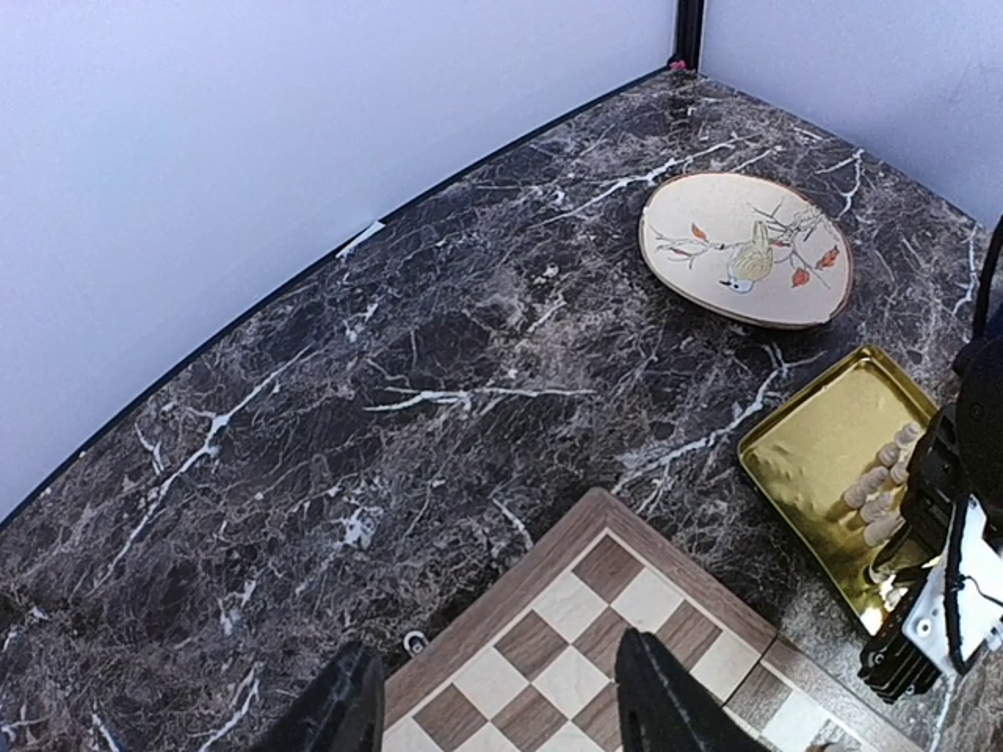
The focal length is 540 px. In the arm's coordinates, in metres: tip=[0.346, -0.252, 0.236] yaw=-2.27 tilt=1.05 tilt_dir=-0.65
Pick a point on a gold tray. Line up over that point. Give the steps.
Gold tray: pixel (812, 447)
Where the gripper would land: (535, 695)
Error right in the picture ≈ 0.203 m
Error up in the picture ≈ 0.142 m
Picture right, in the arm's axes = (cos(yaw), sin(yaw)) = (cos(-2.27), sin(-2.27)) = (-0.644, -0.765)
Picture up, in the arm's axes = (-sin(yaw), cos(yaw)) = (0.765, -0.644)
Move = error right × picture right + error up × picture up = 0.203 × (-0.644, -0.765) + 0.142 × (0.765, -0.644) = (-0.022, -0.247) m
New position = tip + move = (0.346, -0.252) + (-0.022, -0.247) = (0.324, -0.499) m
Distance to move = √((-0.022)² + (-0.247)²) = 0.248 m
Lined up before the move (within 0.02 m)? 0.248 ≥ 0.02, so no
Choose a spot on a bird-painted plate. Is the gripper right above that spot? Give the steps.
Bird-painted plate: pixel (740, 243)
Where the gripper would land: (535, 695)
Error right in the picture ≈ 0.202 m
Error up in the picture ≈ 0.339 m
Picture right, in the arm's axes = (cos(yaw), sin(yaw)) = (cos(-2.27), sin(-2.27)) = (-0.644, -0.765)
Picture up, in the arm's axes = (-sin(yaw), cos(yaw)) = (0.765, -0.644)
Move = error right × picture right + error up × picture up = 0.202 × (-0.644, -0.765) + 0.339 × (0.765, -0.644) = (0.129, -0.373) m
New position = tip + move = (0.346, -0.252) + (0.129, -0.373) = (0.475, -0.625) m
Distance to move = √(0.129² + (-0.373)²) = 0.395 m
Lined up (within 0.02 m)? 0.395 ≥ 0.02, so no
